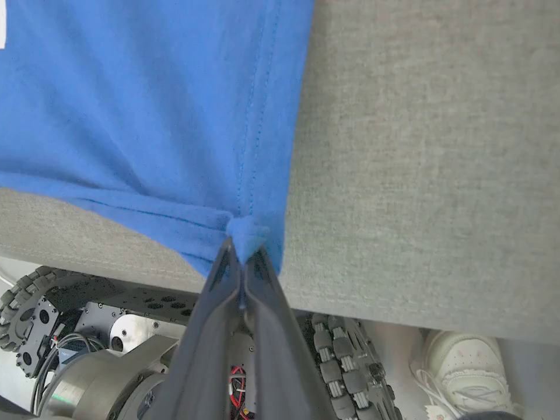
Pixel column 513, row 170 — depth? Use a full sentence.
Looking through the camera, pixel column 513, row 170 is about 111 mm away.
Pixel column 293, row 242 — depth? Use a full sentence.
Looking through the camera, pixel column 293, row 242 is about 141 mm away.
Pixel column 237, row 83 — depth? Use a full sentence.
Looking through the camera, pixel column 237, row 83 is about 113 mm away.
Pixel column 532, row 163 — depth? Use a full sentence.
Looking through the camera, pixel column 532, row 163 is about 109 mm away.
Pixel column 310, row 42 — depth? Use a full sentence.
Looking through the camera, pixel column 310, row 42 is about 112 mm away.
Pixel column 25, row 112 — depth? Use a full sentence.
Looking through the camera, pixel column 25, row 112 is about 143 mm away.
